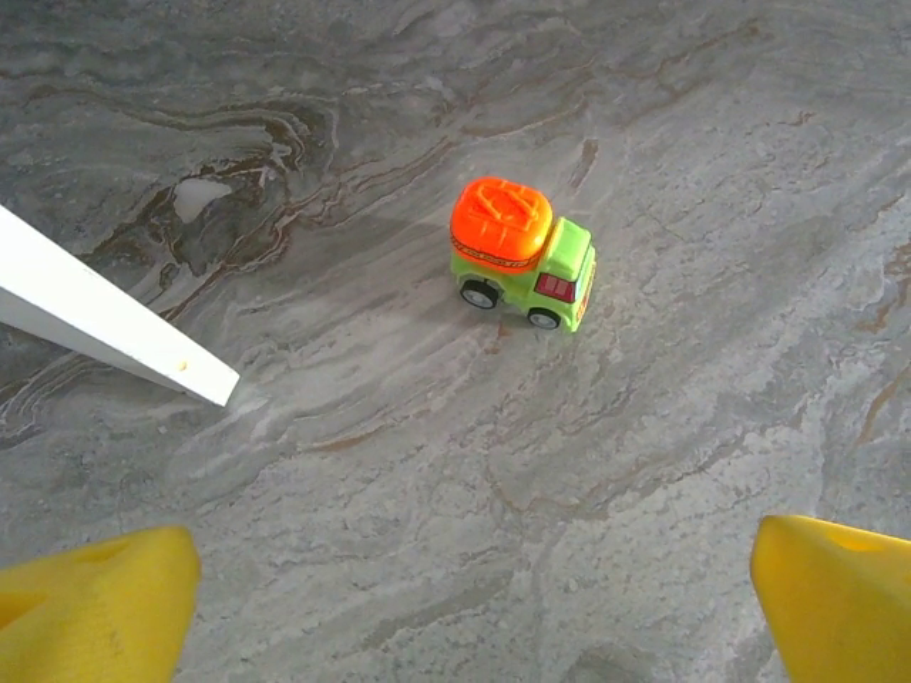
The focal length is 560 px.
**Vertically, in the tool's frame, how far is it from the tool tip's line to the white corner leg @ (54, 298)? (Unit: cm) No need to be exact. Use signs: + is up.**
3

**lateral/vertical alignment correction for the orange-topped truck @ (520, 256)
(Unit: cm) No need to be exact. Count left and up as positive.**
(-1, 2)

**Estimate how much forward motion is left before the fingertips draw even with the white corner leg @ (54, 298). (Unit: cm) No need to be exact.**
3

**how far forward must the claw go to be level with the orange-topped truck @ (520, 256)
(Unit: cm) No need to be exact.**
9

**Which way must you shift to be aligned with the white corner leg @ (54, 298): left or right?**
left

